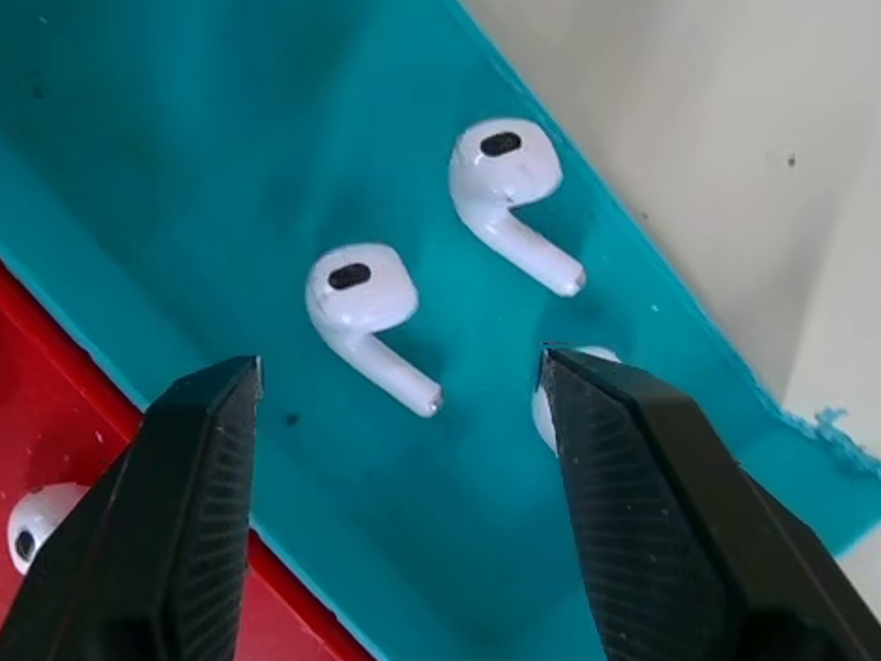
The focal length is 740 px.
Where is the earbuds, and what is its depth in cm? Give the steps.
Pixel: (361, 300)
Edges: (349, 247), (384, 390)
Size in the image = √((384 − 349)² + (390 − 247)²) = 147 px
Real size ≈ 2.7 cm
Distance from the camera = focal length × real size ÷ size in the image = 740 × 2.7 ÷ 147 = 13.6 cm
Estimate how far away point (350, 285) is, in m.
0.124
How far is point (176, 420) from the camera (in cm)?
7.9
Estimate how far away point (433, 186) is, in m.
0.134
